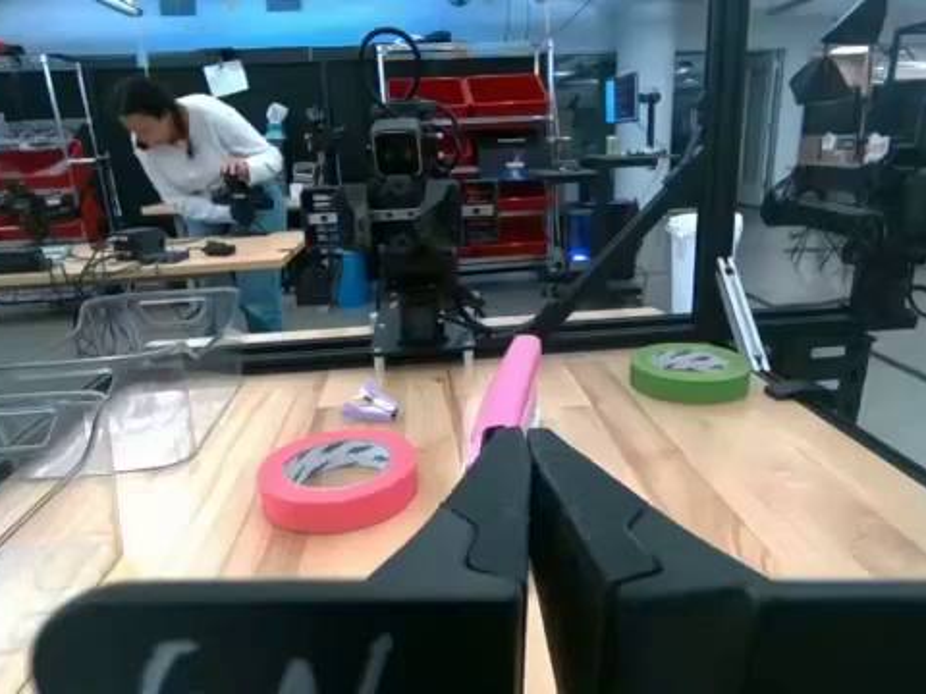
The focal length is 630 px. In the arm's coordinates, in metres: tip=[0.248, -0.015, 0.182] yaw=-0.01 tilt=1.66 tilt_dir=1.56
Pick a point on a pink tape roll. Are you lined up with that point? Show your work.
Pink tape roll: at (305, 509)
Where the gripper would land if lowered straight down: below the image
Gap right in the image ~ -0.134 m
Gap up in the image ~ 0.287 m
Image right, in the arm's axes = (cos(yaw), sin(yaw)) = (cos(-0.01), sin(-0.01)) = (1.000, -0.010)
Image up, in the arm's axes = (-sin(yaw), cos(yaw)) = (0.010, 1.000)
Move = gap right * image right + gap up * image up = -0.134 * (1.000, -0.010) + 0.287 * (0.010, 1.000) = (-0.131, 0.288) m
Target = tip + move = (0.248, -0.015) + (-0.131, 0.288) = (0.117, 0.273) m
Length of the move = sqrt((-0.131)**2 + 0.288**2) = 0.316 m
Lined up (within 0.02 m)? 0.316 >= 0.02, so no
